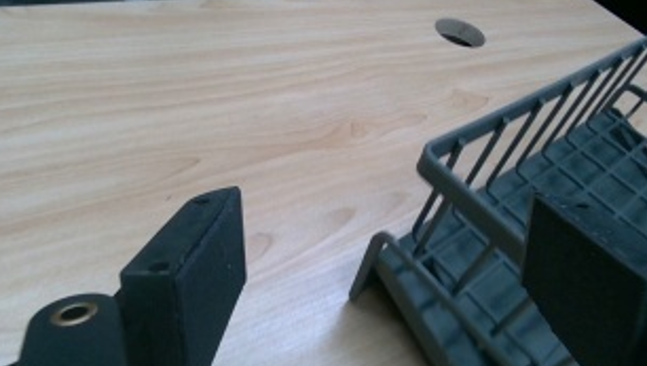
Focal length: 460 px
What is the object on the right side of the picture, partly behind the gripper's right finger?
A wire dish rack
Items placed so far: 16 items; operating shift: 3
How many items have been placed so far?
16 items
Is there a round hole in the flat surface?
Yes, there is.
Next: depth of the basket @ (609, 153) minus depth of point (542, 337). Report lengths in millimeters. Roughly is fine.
88mm.
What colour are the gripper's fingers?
Black
